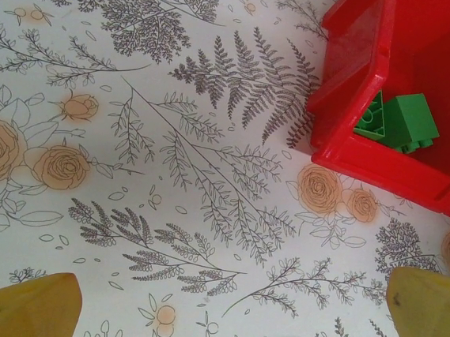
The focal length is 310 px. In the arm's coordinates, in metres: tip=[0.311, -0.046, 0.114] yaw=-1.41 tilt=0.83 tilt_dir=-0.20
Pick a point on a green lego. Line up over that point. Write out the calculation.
Green lego: pixel (410, 125)
Going straight down, the gripper lands at: (172, 279)
Offset right in the image ≈ 0.172 m
Offset up in the image ≈ 0.111 m
Image right, in the arm's axes = (cos(yaw), sin(yaw)) = (cos(-1.41), sin(-1.41)) = (0.160, -0.987)
Image up, in the arm's axes = (-sin(yaw), cos(yaw)) = (0.987, 0.160)
Move = offset right * image right + offset up * image up = 0.172 * (0.160, -0.987) + 0.111 * (0.987, 0.160) = (0.137, -0.152) m
Goal = tip + move = (0.311, -0.046) + (0.137, -0.152) = (0.448, -0.198) m
Distance to move = sqrt(0.137^2 + (-0.152)^2) = 0.205 m
Lined up before moving (within 0.02 m)? 0.205 >= 0.02, so no
